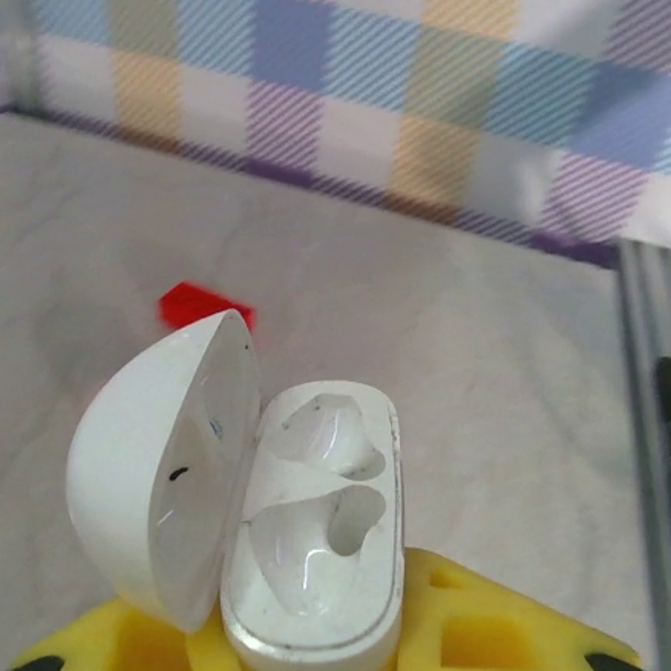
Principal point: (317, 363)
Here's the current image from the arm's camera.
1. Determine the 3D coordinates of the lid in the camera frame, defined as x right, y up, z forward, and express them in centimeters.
(-1.6, -0.8, 6.2)
